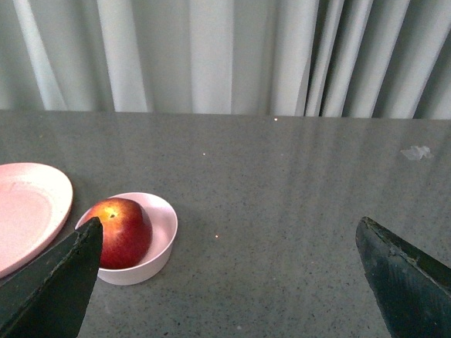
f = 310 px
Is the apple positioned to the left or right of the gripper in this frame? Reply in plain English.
Going by the photo, left.

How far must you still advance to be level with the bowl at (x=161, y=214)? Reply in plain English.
0.237 m more.

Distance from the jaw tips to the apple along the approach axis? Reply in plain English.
0.176 m from the fingertips.

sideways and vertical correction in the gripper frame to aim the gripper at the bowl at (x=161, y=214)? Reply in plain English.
It's 0.065 m left and 0.199 m down in the gripper's frame.

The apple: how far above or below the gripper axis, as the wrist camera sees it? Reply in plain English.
Target offset 0.165 m down.

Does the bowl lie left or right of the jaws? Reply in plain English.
That's left.

